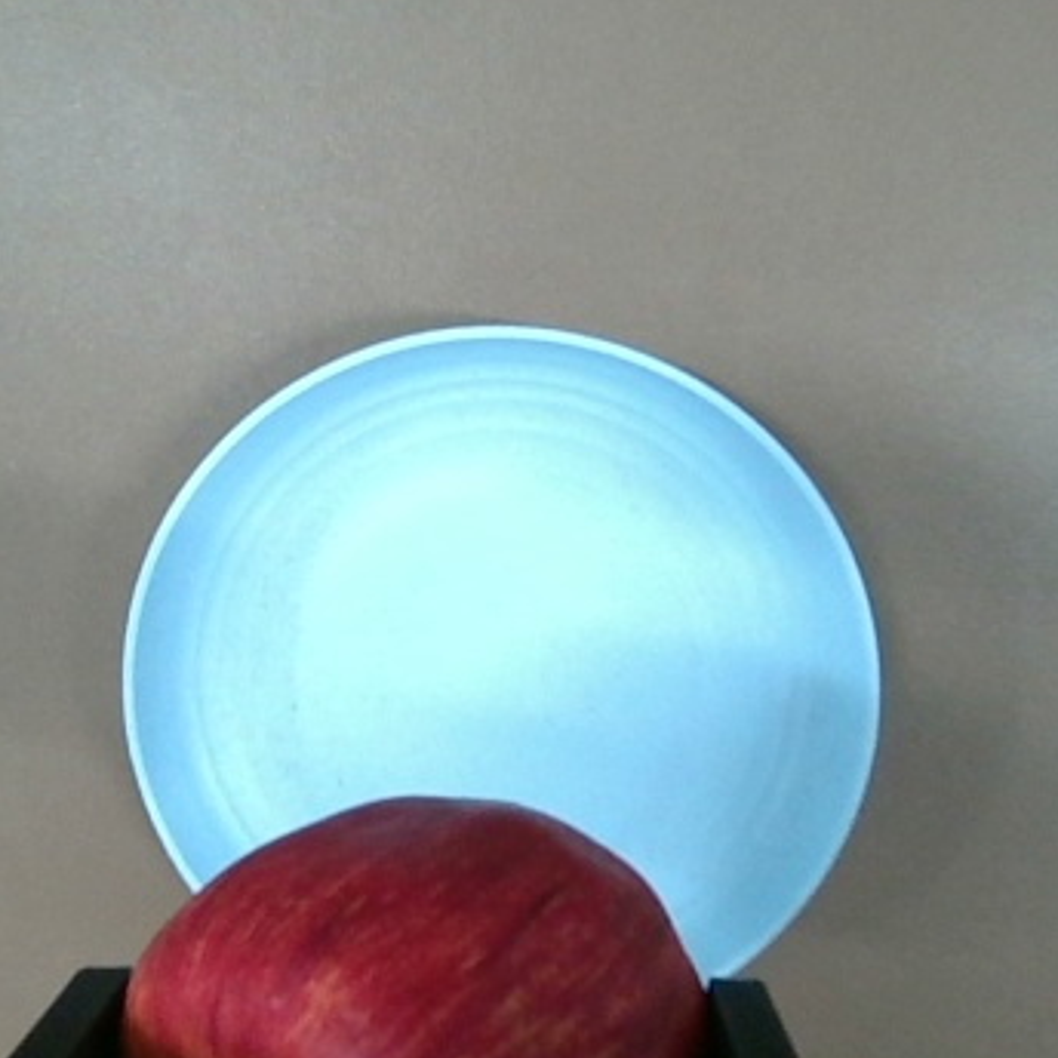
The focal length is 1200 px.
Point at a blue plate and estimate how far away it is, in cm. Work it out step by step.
Position in the image: (496, 561)
Opposite edges: (144, 570), (878, 694)
Apparent span = √((878 − 144)² + (694 − 570)²) = 744 px
True span ≈ 19.5 cm
Depth = focal length × true span ÷ apparent span = 1200 × 19.5 ÷ 744 = 31.5 cm
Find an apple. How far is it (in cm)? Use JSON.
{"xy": [413, 1031], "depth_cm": 11.7}
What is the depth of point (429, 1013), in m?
0.12
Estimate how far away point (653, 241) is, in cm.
31.0
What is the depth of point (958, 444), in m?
0.32
